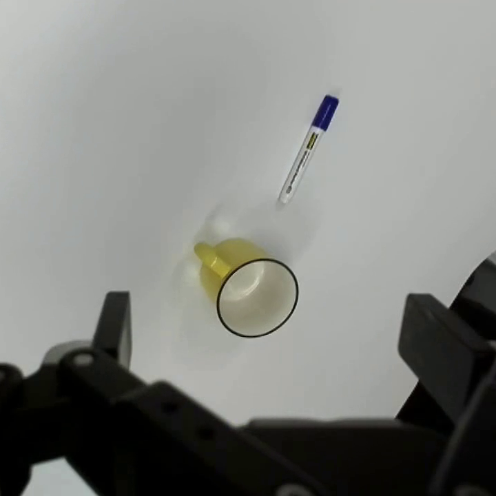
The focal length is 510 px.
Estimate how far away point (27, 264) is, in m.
0.572
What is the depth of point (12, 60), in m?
0.497
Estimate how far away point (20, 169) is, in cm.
53.5
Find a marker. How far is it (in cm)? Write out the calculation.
Pixel: (328, 104)
Endpoints: (283, 204), (333, 96)
Apparent size = sqrt((333 - 283)^2 + (204 - 96)^2) = 119 px
Real size ≈ 13.4 cm
Distance = focal length * real size / apparent size = 510 * 13.4 / 119 = 57.4 cm
